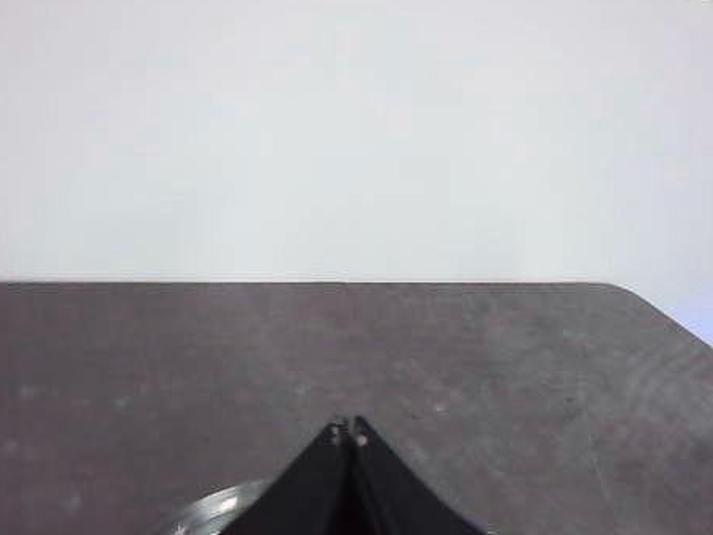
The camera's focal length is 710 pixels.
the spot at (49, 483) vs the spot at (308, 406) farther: The spot at (308, 406)
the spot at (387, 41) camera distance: 84 cm
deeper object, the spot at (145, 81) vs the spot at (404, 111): The spot at (404, 111)
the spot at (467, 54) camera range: 89 cm
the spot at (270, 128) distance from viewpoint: 83 cm
